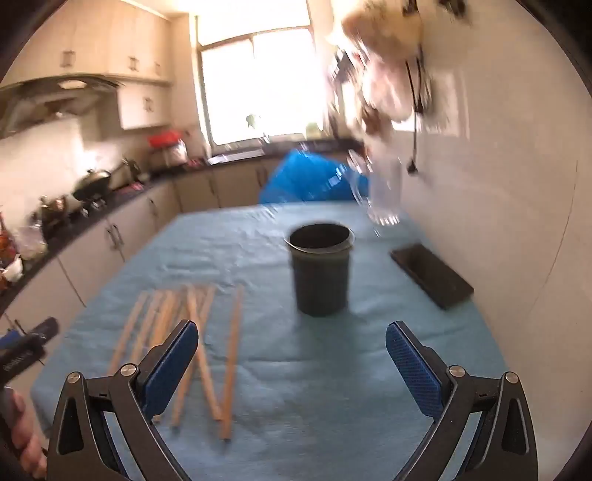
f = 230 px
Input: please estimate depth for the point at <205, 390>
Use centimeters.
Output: The z-distance from the camera to the point at <205, 390> is 20.2cm.
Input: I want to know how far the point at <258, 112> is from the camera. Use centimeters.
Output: Measured from the camera, the point at <258, 112> is 182.1cm away.
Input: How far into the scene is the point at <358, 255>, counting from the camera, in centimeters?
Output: Along the camera's viewing axis, the point at <358, 255> is 40.8cm out.
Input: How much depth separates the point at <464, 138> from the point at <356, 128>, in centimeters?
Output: The difference in camera distance, the point at <356, 128> minus the point at <464, 138>, is 106.0cm.
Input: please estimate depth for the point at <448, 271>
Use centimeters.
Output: The point at <448, 271> sits 31.6cm from the camera.
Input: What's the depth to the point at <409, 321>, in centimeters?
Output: Measured from the camera, the point at <409, 321> is 26.0cm away.
